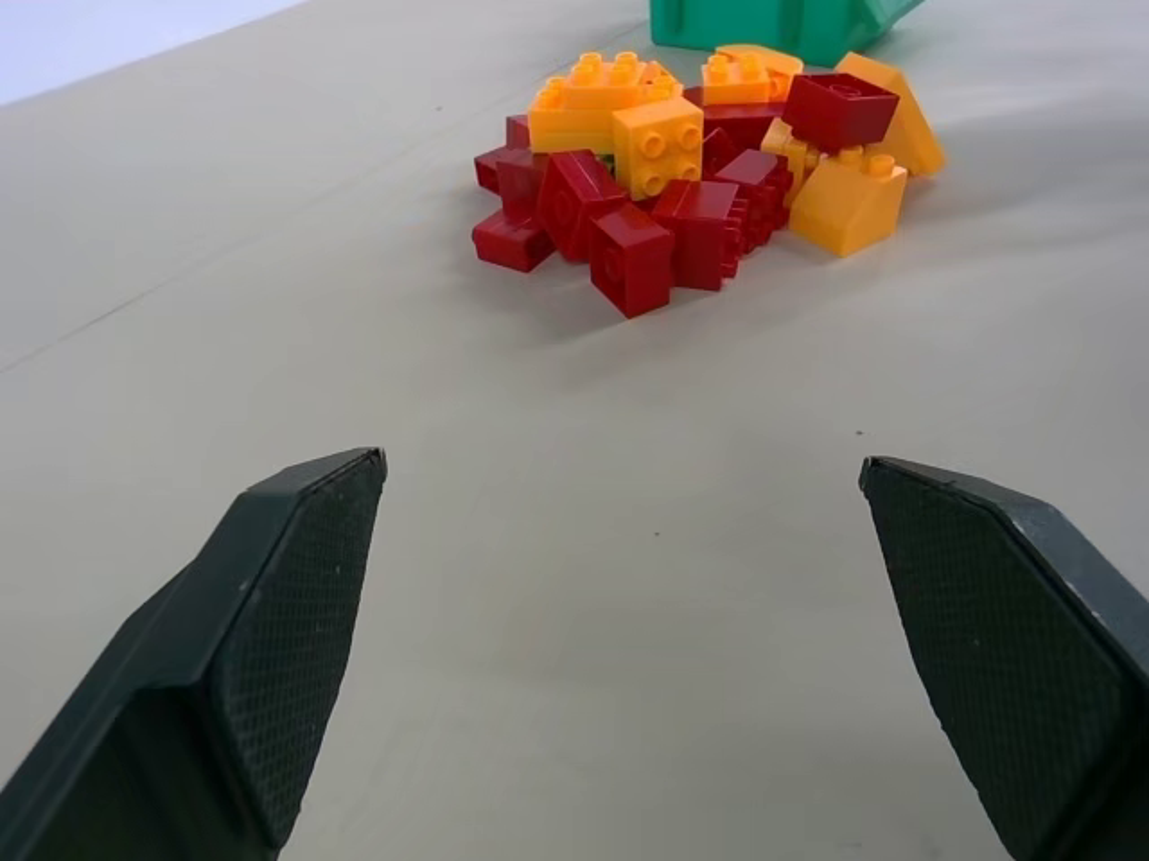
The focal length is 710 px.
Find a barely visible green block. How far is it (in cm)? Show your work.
Location: (819, 31)
Edges: (652, 33), (882, 33)
Size in pixels = 882 - 652 = 230 px
True size: about 14.6 cm
Distance = focal length * true size / size in pixels = 710 * 14.6 / 230 = 45.1 cm
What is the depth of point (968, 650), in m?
0.080
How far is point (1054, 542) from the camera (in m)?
0.069
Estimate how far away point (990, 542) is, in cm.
6.9
